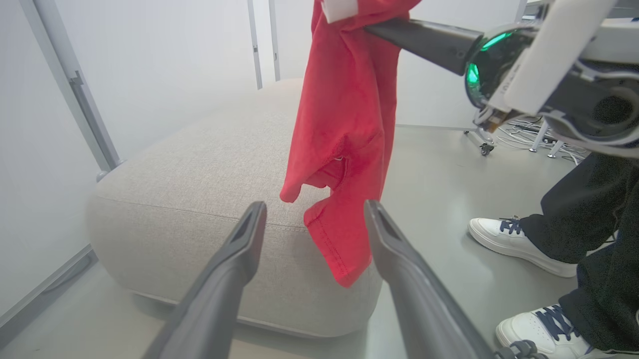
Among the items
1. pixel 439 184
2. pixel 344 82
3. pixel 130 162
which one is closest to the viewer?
pixel 344 82

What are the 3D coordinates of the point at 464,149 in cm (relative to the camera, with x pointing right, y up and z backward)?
(74.7, 12.3, -123.9)

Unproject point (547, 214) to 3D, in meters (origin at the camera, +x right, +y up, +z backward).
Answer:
(0.547, -0.098, -0.562)

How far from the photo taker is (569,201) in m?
0.512

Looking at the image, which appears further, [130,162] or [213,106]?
[213,106]

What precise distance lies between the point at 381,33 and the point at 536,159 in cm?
140.9

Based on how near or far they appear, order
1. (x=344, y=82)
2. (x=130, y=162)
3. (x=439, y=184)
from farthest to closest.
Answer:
(x=439, y=184)
(x=130, y=162)
(x=344, y=82)

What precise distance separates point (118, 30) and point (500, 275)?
1.226 metres

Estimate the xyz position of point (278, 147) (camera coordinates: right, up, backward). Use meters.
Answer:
(-0.075, 0.048, -0.467)

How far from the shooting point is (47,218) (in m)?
0.546

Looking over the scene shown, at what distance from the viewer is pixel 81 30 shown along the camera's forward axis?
56.4 cm

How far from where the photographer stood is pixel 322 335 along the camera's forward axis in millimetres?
407

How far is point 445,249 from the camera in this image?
697mm

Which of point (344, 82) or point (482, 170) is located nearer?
point (344, 82)

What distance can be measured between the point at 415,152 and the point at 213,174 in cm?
104.0

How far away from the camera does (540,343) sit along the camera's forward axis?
1.406 ft

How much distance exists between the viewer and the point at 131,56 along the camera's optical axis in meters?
0.703

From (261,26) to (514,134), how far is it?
153.6 centimetres

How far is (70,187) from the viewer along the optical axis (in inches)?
23.26

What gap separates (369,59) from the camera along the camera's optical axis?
0.534ft

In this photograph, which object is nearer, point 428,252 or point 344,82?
point 344,82

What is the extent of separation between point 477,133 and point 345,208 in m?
1.322

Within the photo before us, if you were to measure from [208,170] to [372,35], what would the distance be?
35.0 centimetres
